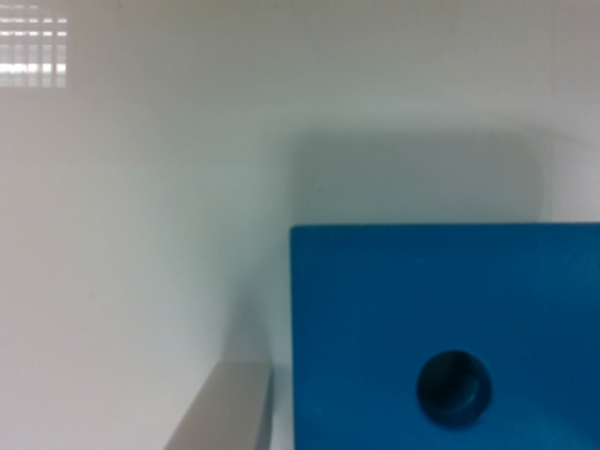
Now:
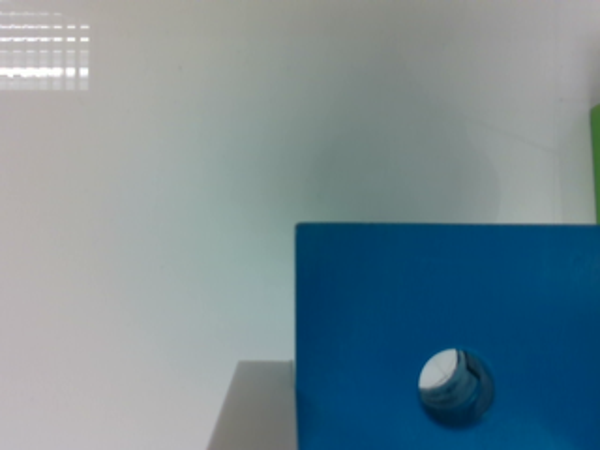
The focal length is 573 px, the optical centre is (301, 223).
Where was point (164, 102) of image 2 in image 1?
[98, 42]
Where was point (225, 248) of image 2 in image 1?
[188, 260]
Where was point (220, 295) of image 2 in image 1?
[179, 329]
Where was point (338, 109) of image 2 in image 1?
[356, 57]
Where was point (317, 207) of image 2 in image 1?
[324, 200]
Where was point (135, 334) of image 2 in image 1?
[53, 387]
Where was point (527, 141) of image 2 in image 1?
out of view
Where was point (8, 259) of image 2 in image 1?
out of view
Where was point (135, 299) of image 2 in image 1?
[53, 334]
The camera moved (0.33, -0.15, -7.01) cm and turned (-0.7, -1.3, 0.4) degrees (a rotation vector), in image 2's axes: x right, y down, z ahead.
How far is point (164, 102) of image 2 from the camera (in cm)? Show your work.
Same point in image 1: (98, 42)
Lens distortion: small
With the camera's turn undone = (98, 42) rotated by (0.7, 1.3, -0.4) degrees = (110, 37)
Disparity in y = 37 - 102 = -65 px
Pixels from centre = 37 - 223 = -186 px
Depth = (focal length * move down - pixels from centre * move ahead) / disparity = (573 * (-0.15) - (-186) * (-7.01)) / (-65) = (-85.95 - 1303.86) / (-65) = -1389.81 / (-65) = 21.4 cm
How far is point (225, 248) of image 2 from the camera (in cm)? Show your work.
Same point in image 1: (188, 260)
Lens distortion: small
With the camera's turn undone = (188, 260) rotated by (0.7, 1.3, -0.4) degrees = (202, 254)
Disparity in x = 202 - 225 = -23 px
Pixels from centre = 202 - 301 = -99 px
Depth = (focal length * move right - pixels from centre * move ahead) / disparity = (573 * 0.33 - (-99) * (-7.01)) / (-23) = (189.09 - 693.99) / (-23) = -504.9 / (-23) = 22.0 cm
